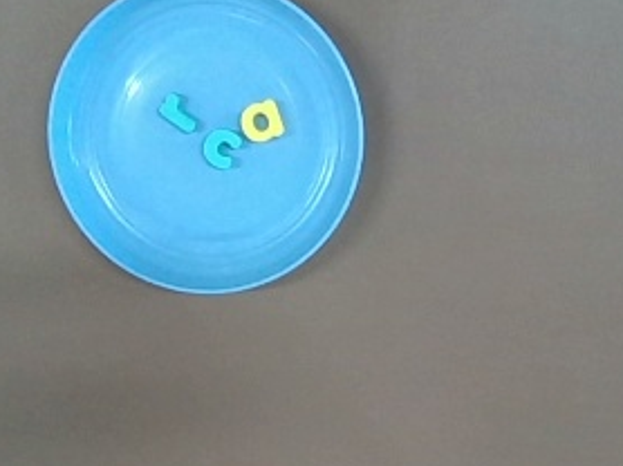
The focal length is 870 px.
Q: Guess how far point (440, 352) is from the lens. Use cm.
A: approx. 58.2 centimetres
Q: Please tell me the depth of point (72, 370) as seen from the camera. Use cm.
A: approx. 59.5 centimetres
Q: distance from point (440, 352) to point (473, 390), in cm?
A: approx. 3.5 centimetres
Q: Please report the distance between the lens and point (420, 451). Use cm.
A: approx. 59.3 centimetres
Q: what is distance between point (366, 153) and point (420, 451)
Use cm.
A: approx. 20.7 centimetres
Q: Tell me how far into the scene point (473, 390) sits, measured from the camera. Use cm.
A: approx. 58.5 centimetres
